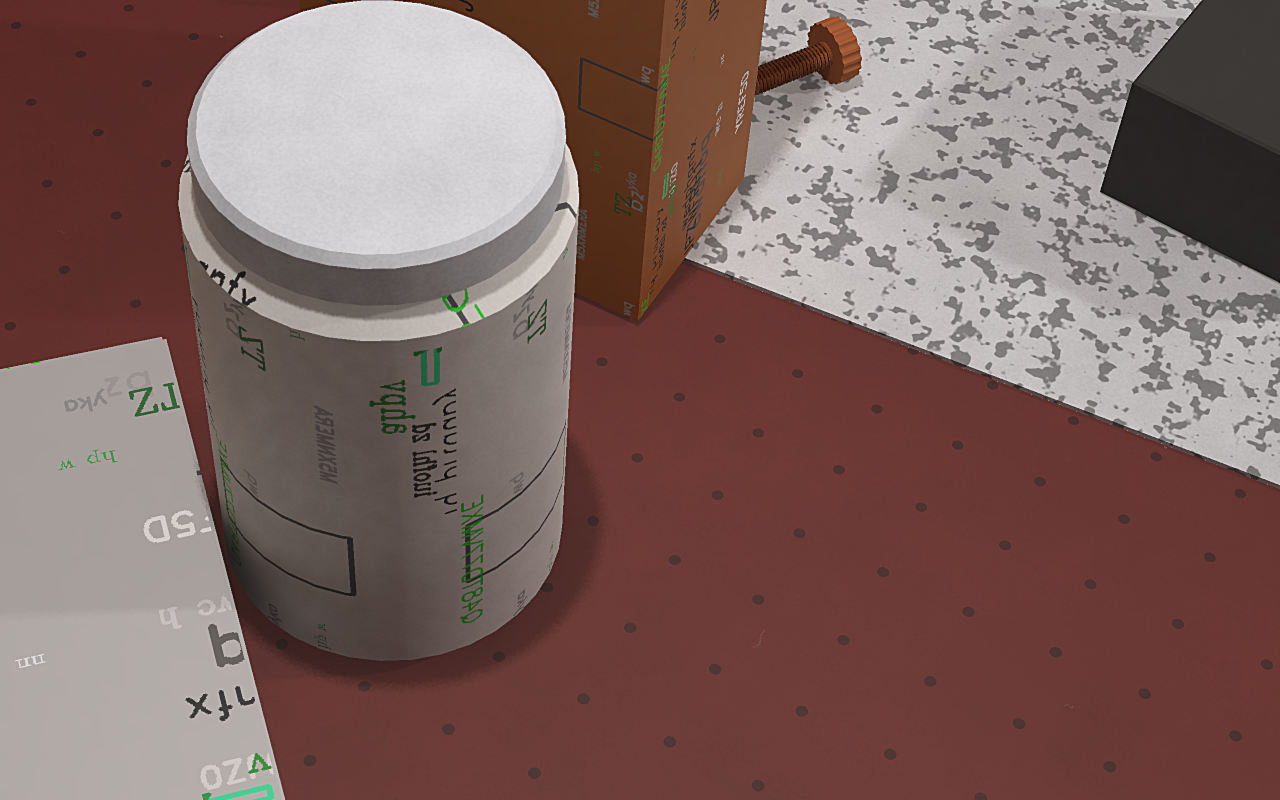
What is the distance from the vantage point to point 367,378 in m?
0.49

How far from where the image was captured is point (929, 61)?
2.364 feet

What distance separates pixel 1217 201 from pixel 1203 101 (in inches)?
1.20

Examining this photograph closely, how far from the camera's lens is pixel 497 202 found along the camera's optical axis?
0.48 m

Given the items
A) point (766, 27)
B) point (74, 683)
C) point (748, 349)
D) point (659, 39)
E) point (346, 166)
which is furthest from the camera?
point (766, 27)

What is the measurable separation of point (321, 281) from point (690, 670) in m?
0.16

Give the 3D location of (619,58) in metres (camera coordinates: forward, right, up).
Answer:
(0.579, -0.005, 0.083)

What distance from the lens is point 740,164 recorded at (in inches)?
26.57

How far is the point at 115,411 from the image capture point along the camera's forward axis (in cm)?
58.2

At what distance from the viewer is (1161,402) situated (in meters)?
0.64

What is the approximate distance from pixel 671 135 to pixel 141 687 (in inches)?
7.57

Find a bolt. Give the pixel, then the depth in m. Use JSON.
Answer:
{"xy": [819, 56], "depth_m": 0.701}

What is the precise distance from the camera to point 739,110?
2.137 feet

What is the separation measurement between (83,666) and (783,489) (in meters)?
0.19

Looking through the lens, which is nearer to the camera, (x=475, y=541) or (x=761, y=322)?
(x=475, y=541)

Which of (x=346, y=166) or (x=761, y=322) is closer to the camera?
(x=346, y=166)

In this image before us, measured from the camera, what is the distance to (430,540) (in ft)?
1.76

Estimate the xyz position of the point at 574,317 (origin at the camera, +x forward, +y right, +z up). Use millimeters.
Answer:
(651, -18, 23)
